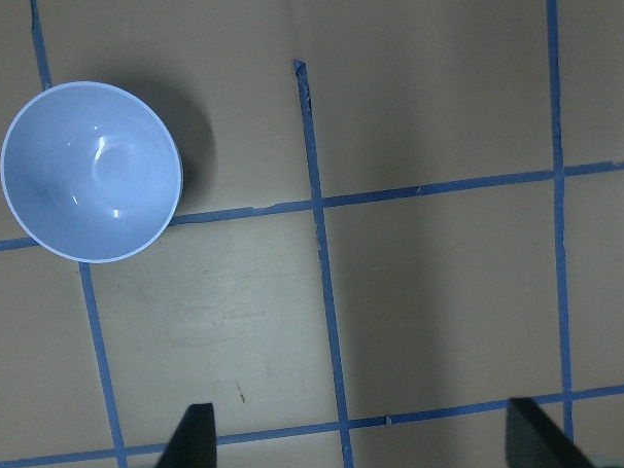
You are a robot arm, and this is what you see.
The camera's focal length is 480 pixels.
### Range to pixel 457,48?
About 44.5 centimeters

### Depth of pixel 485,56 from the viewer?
About 44.6 centimeters

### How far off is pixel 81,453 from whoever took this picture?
About 50.4 centimeters

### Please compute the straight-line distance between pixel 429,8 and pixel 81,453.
About 56.8 centimeters

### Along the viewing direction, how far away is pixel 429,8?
About 44.0 centimeters

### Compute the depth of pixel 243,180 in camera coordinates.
About 46.4 centimeters

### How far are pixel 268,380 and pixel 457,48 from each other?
About 37.6 centimeters

